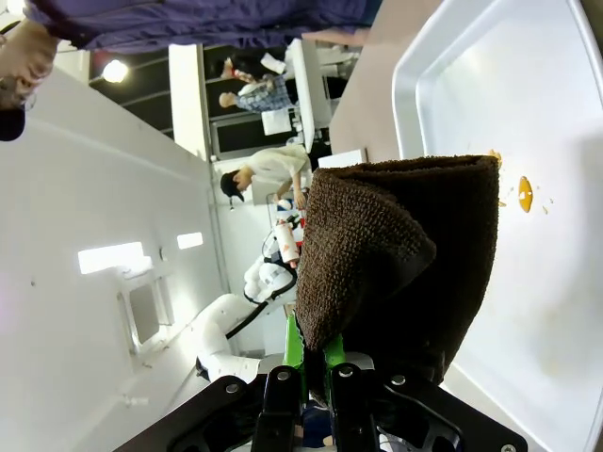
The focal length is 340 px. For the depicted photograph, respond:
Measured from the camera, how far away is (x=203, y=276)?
197.66 inches

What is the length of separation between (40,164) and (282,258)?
1.979 m

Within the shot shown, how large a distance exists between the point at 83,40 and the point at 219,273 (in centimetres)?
558.4

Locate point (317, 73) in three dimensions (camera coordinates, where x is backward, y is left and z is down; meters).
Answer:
(-1.918, -0.095, -0.958)

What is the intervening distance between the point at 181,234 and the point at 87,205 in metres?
2.065

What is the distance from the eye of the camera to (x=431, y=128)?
0.340 m

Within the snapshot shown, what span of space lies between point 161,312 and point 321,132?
8.585 feet

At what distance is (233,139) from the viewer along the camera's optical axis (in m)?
6.690

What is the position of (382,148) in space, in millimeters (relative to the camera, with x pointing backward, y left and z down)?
(-559, -137, -143)

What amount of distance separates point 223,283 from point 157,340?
278.0 cm

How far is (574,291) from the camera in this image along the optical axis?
158 mm

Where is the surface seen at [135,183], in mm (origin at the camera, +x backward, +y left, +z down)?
(-3363, 1777, -534)

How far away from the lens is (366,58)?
1.758ft

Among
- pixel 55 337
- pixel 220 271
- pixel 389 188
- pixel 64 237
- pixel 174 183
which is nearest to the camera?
pixel 389 188

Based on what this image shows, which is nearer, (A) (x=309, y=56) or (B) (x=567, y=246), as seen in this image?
(B) (x=567, y=246)

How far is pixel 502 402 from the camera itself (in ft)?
0.793

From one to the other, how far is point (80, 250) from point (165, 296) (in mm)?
1476

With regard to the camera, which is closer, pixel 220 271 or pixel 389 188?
pixel 389 188

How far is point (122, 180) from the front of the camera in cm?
308.1

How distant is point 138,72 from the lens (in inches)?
235.20

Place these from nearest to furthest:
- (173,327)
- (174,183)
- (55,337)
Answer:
(55,337) → (173,327) → (174,183)

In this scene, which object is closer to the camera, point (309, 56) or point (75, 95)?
point (309, 56)

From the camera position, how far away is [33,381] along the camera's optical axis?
144.3 cm
